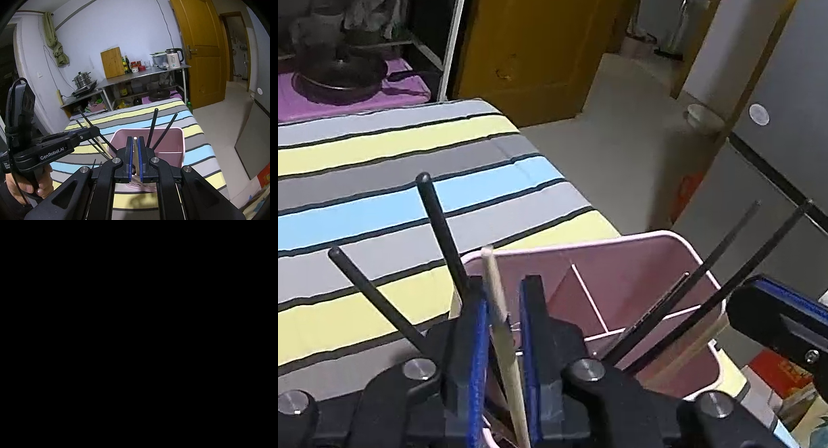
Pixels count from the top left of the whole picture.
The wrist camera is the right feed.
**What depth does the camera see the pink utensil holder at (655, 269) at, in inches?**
Around 10.5 in

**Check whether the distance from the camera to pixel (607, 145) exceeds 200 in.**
No

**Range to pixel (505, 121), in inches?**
Around 22.1 in

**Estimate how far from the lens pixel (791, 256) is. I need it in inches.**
Around 38.5 in

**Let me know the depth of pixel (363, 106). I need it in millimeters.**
Around 1126 mm

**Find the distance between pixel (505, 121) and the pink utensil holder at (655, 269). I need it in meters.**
Around 0.366 m

